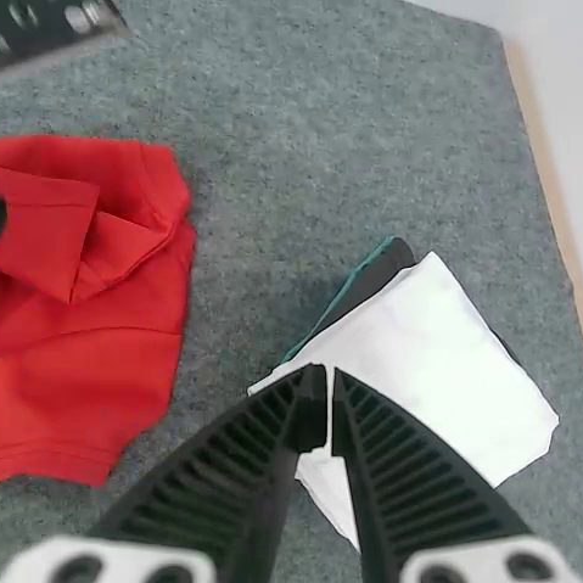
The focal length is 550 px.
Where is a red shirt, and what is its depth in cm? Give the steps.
Pixel: (76, 297)
Edge pixels: (79, 139), (79, 481)
Size in pixels = 481 - 139 = 342 px
True size ≈ 19.4 cm
Depth = focal length × true size / size in pixels = 550 × 19.4 / 342 = 31.2 cm
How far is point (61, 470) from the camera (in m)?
0.272
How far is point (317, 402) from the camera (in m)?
0.122
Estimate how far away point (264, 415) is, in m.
0.114
